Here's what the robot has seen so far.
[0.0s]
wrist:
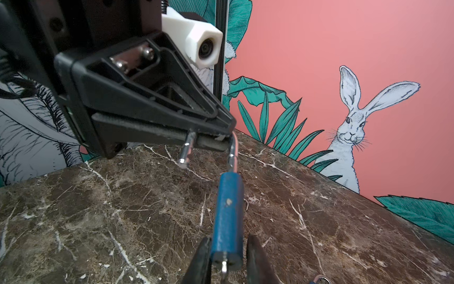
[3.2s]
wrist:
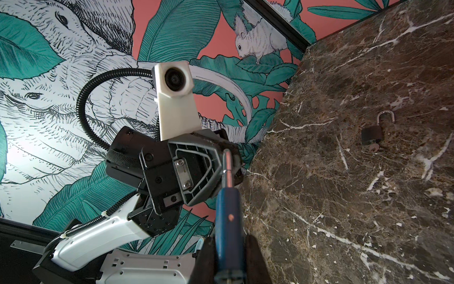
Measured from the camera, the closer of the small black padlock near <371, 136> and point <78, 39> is the small black padlock near <371, 136>.
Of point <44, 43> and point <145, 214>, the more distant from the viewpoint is point <44, 43>.
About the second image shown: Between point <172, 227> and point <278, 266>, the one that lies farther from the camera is point <278, 266>.
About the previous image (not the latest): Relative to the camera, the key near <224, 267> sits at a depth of 8.2 cm.
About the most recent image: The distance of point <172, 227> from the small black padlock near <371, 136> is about 38.6 cm.
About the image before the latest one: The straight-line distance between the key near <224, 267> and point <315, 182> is 50.7 cm.
